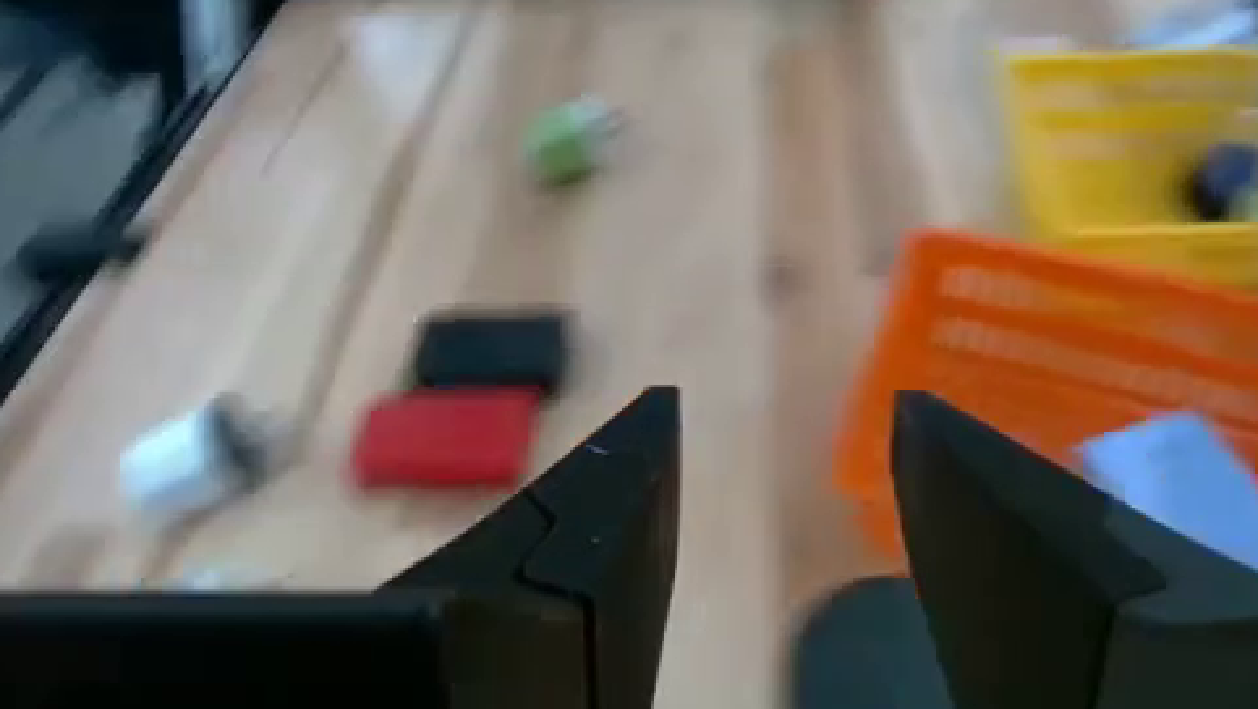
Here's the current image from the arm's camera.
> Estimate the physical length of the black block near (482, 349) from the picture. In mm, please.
60
